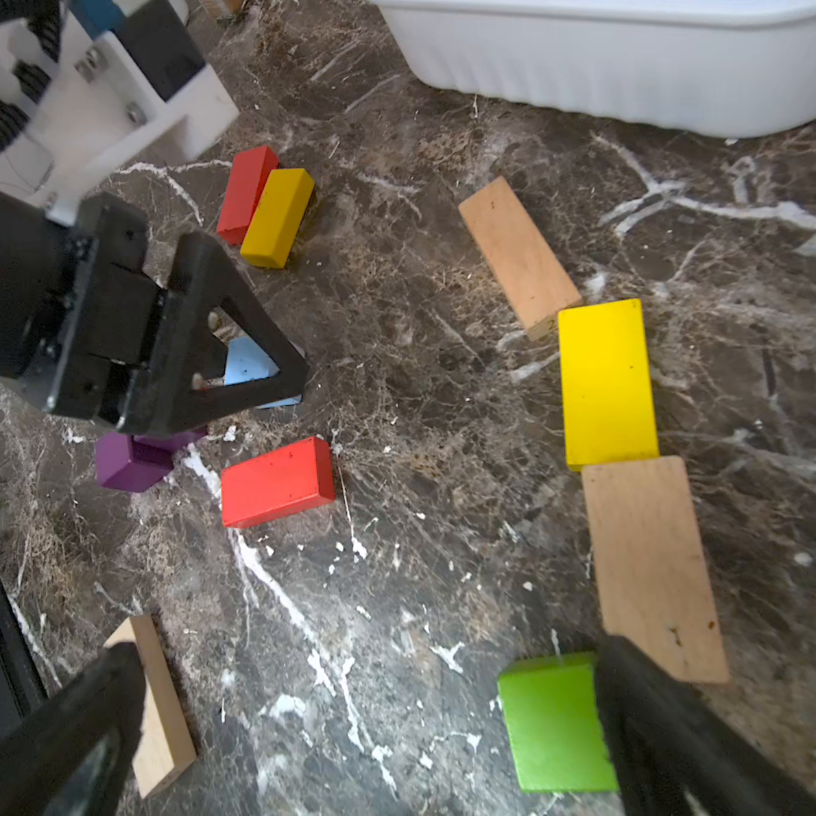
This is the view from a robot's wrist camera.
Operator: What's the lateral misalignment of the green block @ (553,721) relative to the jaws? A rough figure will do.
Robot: Just about 0.06 m right.
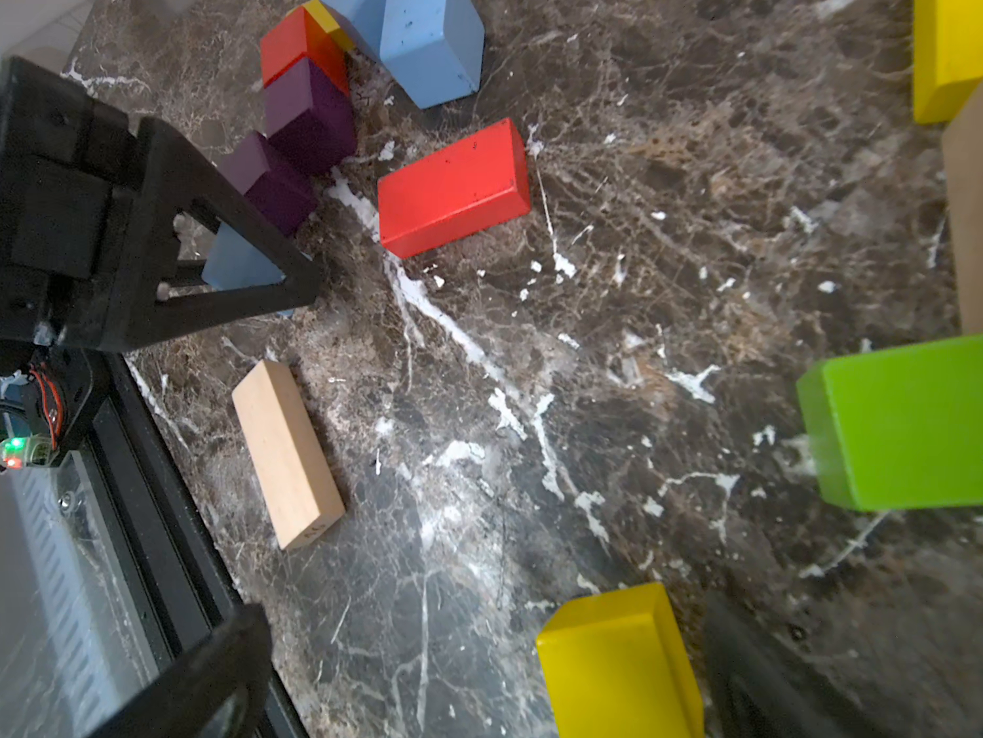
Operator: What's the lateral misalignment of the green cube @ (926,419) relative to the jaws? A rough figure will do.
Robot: Just about 0.09 m right.
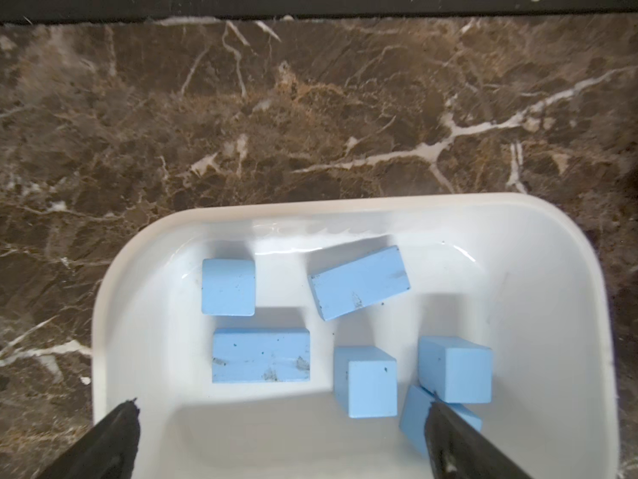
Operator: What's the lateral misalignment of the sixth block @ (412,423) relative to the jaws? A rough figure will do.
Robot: Just about 0.08 m right.
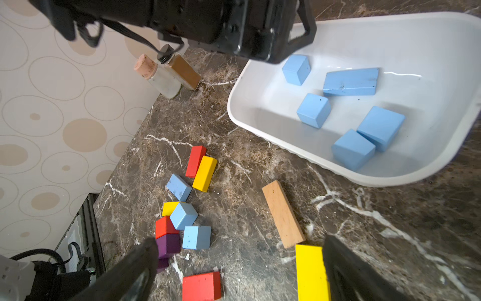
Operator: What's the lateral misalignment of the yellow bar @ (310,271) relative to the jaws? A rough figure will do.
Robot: Just about 0.07 m right.
